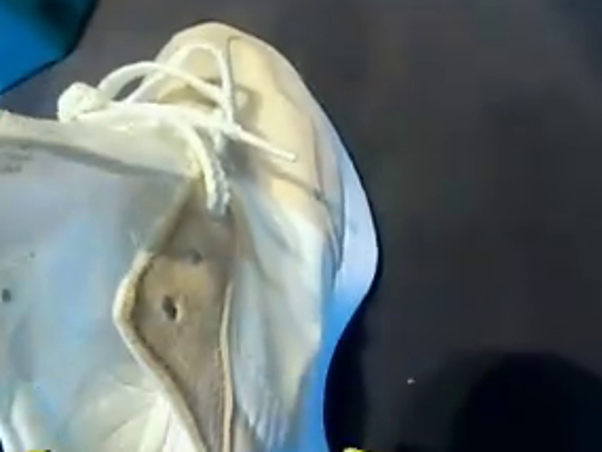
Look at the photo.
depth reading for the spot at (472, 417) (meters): 0.15
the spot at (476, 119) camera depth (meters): 0.20
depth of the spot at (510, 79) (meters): 0.20
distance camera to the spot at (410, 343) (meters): 0.17
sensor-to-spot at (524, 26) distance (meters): 0.21
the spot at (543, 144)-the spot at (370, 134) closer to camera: spot at (543, 144)
